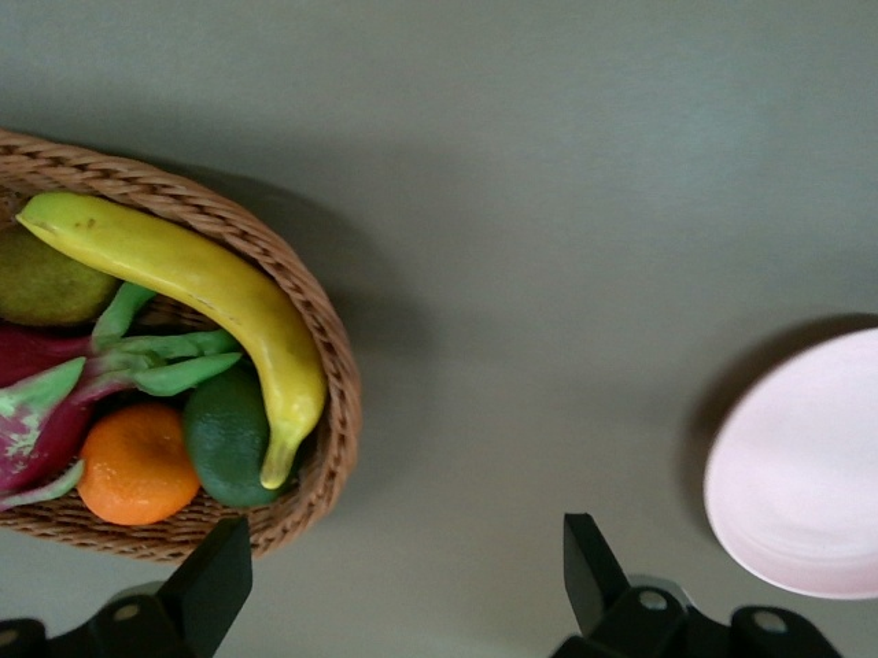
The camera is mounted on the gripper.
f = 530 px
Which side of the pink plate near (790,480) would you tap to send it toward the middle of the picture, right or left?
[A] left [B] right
[B] right
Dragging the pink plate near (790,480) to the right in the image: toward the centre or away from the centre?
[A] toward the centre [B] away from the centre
[B] away from the centre
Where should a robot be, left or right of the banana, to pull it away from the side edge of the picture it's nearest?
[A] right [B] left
[A] right
